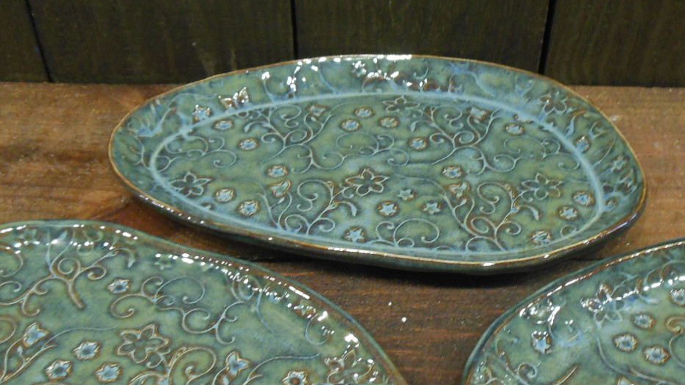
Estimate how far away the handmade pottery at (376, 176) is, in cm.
44.7
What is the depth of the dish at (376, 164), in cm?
44.7
